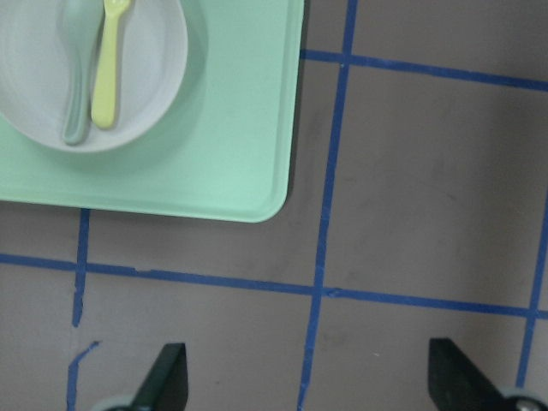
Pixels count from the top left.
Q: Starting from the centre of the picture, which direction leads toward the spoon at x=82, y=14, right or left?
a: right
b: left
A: b
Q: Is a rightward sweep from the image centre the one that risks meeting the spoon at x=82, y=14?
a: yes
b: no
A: b
